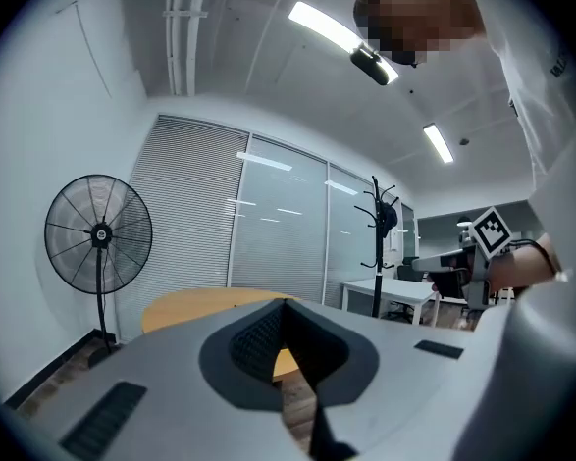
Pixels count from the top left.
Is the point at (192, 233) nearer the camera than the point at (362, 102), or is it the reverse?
the point at (192, 233)
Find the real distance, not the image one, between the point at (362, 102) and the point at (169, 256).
~10.6 ft
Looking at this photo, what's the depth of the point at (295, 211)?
~5.3 ft
